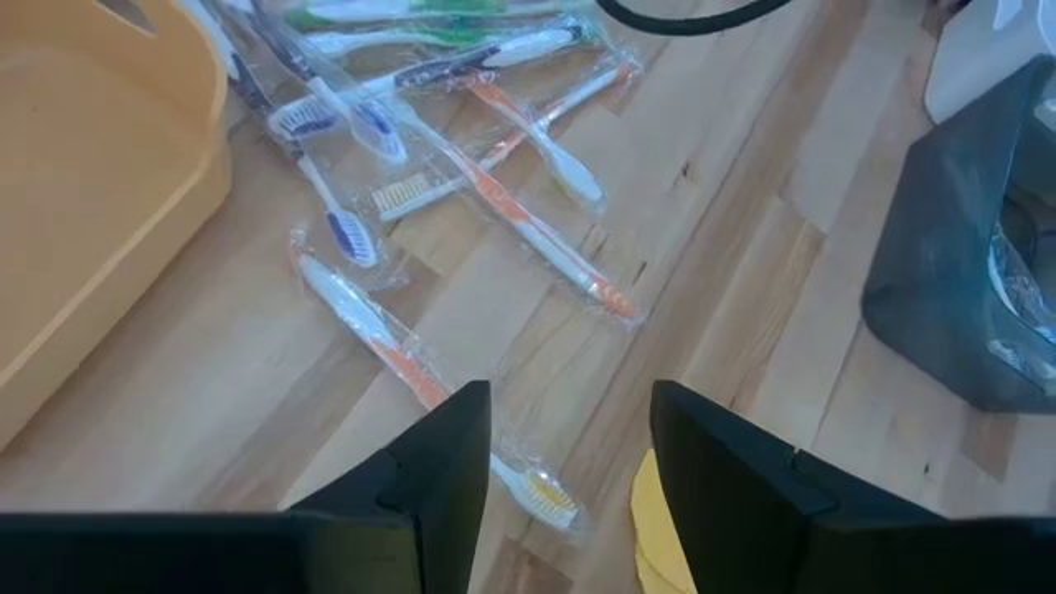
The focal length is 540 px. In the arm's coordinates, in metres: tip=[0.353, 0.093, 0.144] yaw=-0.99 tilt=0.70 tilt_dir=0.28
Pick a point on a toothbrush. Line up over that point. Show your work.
Toothbrush: at (578, 180)
Where the gripper would land: (474, 441)
Error right in the image ≈ 0.055 m
Error up in the image ≈ 0.144 m
Image right, in the arm's axes = (cos(yaw), sin(yaw)) = (cos(-0.99), sin(-0.99)) = (0.549, -0.836)
Image up, in the arm's axes = (-sin(yaw), cos(yaw)) = (0.836, 0.549)
Move = error right · image right + error up · image up = 0.055 · (0.549, -0.836) + 0.144 · (0.836, 0.549) = (0.151, 0.033) m
Goal = tip + move = (0.353, 0.093) + (0.151, 0.033) = (0.504, 0.126) m
Distance to move = √(0.151² + 0.033²) = 0.155 m
Lined up already (within 0.02 m)? 0.155 ≥ 0.02, so no
